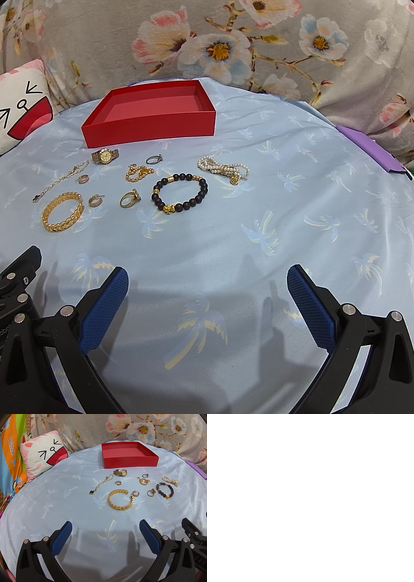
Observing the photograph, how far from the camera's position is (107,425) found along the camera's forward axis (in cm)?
40.1

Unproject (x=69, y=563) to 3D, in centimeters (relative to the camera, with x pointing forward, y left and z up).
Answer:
(9.6, 5.6, -10.7)

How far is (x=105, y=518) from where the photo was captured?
15.5 centimetres

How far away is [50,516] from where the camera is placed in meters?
0.171

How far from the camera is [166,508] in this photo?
0.485 ft

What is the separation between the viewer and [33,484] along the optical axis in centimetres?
32.5

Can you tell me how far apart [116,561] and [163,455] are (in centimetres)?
55.3

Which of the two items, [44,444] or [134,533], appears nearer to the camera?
[134,533]

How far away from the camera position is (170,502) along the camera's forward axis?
158mm

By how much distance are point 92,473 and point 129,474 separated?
13.0cm

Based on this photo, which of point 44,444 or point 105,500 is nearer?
point 105,500

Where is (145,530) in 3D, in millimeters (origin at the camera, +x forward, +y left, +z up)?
(88, -52, -40)

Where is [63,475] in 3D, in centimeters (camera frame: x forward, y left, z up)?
(32.5, 17.8, 9.9)

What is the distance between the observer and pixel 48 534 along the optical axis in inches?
5.34

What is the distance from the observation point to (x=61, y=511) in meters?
0.180

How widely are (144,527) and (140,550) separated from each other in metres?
0.046

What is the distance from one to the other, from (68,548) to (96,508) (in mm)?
100

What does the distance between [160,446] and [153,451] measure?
0.176 m

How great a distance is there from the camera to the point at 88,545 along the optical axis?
119 mm

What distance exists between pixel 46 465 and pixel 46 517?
41.8 centimetres

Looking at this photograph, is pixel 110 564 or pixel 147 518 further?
pixel 147 518

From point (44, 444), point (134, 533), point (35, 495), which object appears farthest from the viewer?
point (44, 444)

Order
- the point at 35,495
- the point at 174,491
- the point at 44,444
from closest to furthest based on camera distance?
the point at 174,491, the point at 35,495, the point at 44,444
